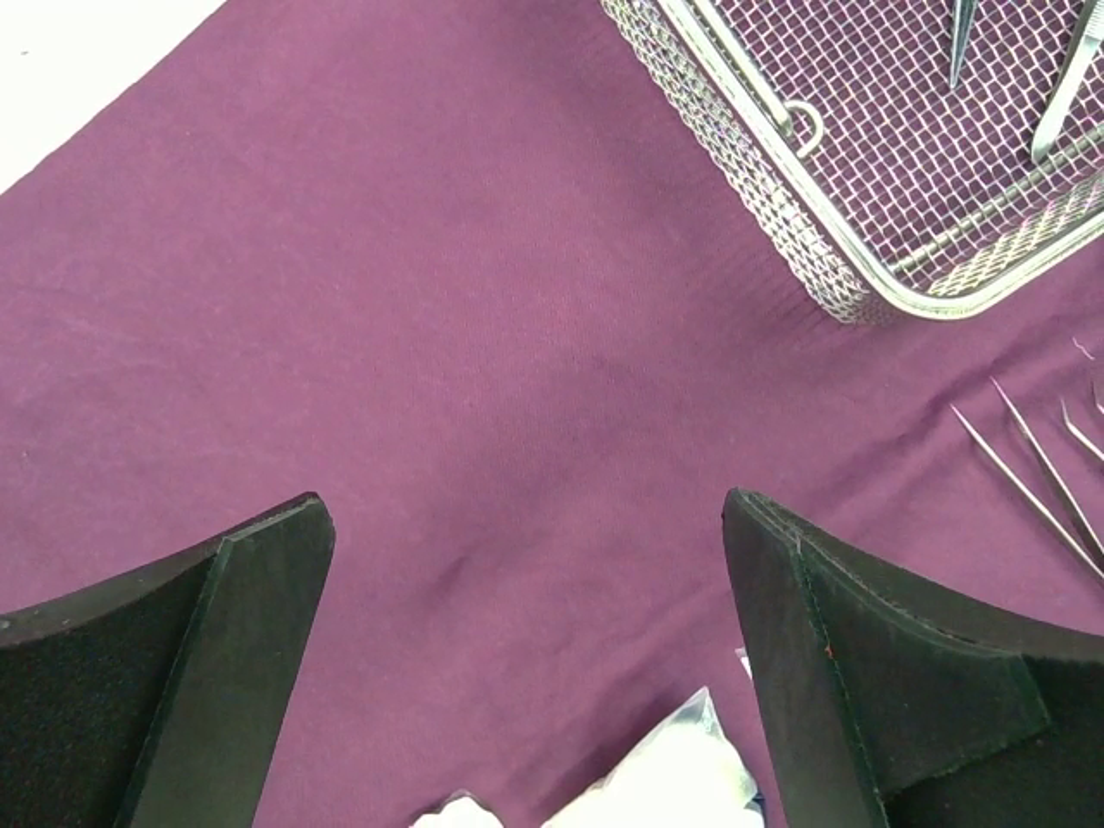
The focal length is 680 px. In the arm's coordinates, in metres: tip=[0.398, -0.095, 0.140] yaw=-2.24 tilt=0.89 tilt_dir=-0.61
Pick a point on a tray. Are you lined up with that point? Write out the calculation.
Tray: pixel (903, 199)
Spot straight below the gripper: (561, 474)
Error right in the picture ≈ 0.130 m
Error up in the picture ≈ 0.103 m
Picture right, in the arm's axes = (cos(yaw), sin(yaw)) = (cos(-2.24), sin(-2.24)) = (-0.620, -0.784)
Picture up, in the arm's axes = (-sin(yaw), cos(yaw)) = (0.784, -0.620)
Move = error right × picture right + error up × picture up = 0.130 × (-0.620, -0.784) + 0.103 × (0.784, -0.620) = (0.000, -0.166) m
New position = tip + move = (0.398, -0.095) + (0.000, -0.166) = (0.398, -0.261) m
Distance to move = √(0.000² + (-0.166)²) = 0.166 m
Lined up (within 0.02 m)? 0.166 ≥ 0.02, so no
